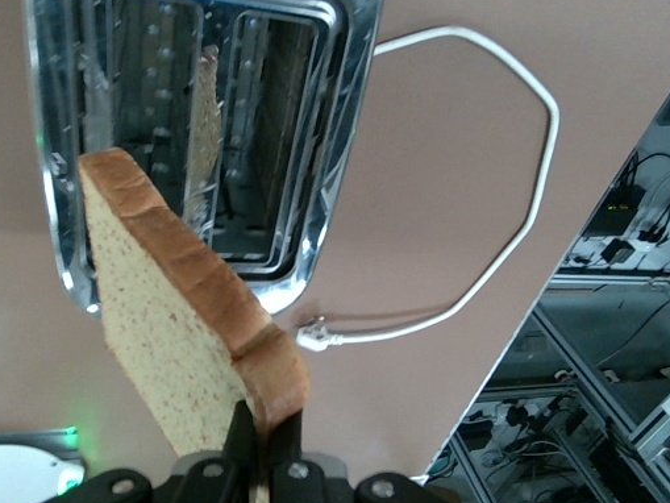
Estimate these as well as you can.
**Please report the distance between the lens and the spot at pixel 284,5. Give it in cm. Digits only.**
21.8

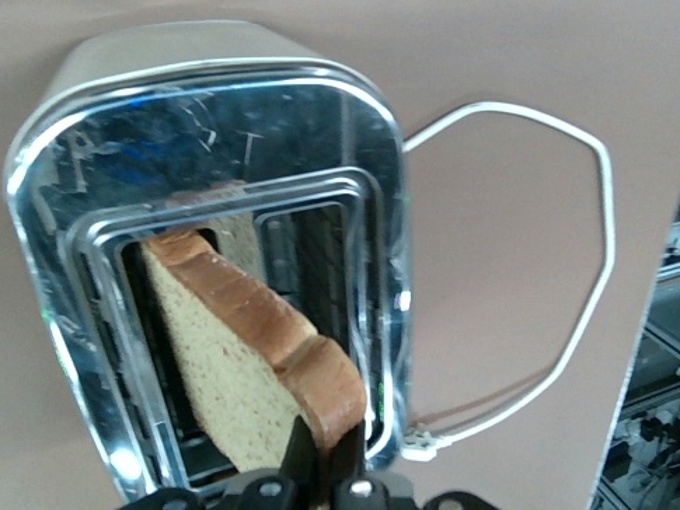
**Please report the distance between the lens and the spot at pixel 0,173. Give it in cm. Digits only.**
34.4

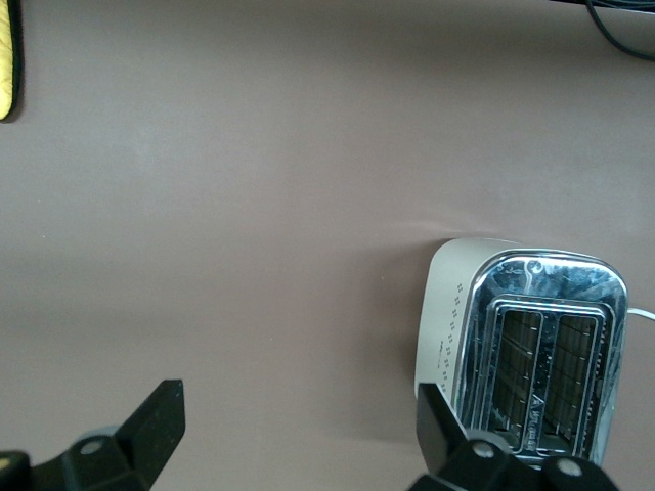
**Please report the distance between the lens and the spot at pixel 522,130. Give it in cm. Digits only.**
52.6

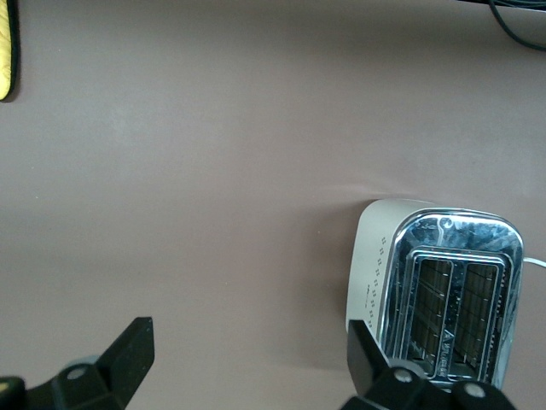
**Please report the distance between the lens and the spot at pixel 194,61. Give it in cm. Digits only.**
51.5

